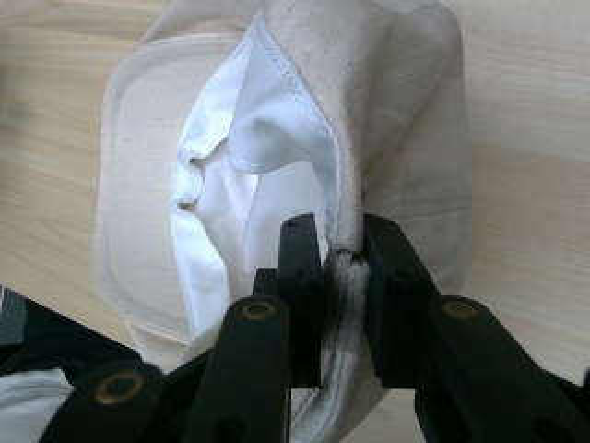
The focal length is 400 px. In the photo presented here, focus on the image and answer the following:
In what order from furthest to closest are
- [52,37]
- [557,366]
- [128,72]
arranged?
[52,37], [128,72], [557,366]

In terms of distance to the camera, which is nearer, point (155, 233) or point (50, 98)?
point (155, 233)

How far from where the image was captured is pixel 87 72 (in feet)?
0.996

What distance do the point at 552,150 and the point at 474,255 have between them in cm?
6.2

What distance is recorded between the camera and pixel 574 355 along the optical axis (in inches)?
7.47

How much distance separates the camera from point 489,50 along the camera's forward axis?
0.198 meters

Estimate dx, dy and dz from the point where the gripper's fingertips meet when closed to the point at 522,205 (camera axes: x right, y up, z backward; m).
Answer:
(0.102, 0.014, -0.083)

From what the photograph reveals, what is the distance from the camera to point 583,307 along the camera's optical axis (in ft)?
0.614

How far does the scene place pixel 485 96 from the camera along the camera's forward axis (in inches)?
7.87

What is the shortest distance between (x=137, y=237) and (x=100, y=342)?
0.538ft

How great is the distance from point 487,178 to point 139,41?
0.808 ft

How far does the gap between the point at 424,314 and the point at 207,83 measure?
222 millimetres

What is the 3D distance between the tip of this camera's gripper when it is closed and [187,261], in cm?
16.9

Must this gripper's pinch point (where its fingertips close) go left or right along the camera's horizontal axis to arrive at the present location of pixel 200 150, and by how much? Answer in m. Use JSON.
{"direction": "left", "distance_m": 0.071}

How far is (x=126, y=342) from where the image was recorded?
29.9 centimetres

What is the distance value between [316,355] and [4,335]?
162.7 cm

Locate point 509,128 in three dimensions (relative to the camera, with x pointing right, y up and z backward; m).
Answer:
(0.107, 0.046, -0.196)

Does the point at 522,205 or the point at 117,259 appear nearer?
the point at 522,205

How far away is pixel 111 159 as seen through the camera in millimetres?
291

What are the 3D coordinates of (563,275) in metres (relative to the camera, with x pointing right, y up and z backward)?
(0.130, -0.026, -0.190)

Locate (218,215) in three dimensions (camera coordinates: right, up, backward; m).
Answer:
(-0.048, 0.004, -0.252)

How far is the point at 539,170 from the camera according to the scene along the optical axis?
0.630 feet

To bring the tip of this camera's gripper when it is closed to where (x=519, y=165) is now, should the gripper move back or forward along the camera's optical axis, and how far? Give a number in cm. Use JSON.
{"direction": "forward", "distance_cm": 8.3}

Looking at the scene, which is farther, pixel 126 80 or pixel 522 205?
pixel 126 80

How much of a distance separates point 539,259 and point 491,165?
52 millimetres

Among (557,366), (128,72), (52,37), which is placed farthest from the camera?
(52,37)

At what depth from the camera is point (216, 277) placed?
0.251m
